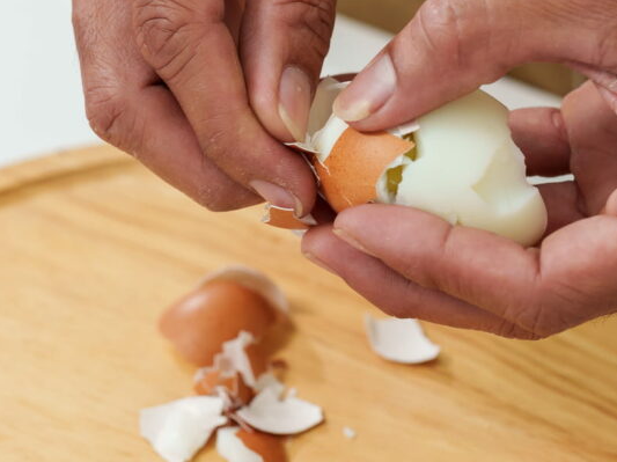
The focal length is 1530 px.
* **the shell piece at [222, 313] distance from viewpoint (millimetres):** 387
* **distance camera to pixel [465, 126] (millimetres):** 313
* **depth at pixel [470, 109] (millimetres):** 316
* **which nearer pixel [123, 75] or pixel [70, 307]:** pixel [123, 75]
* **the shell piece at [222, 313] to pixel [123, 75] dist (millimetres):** 77
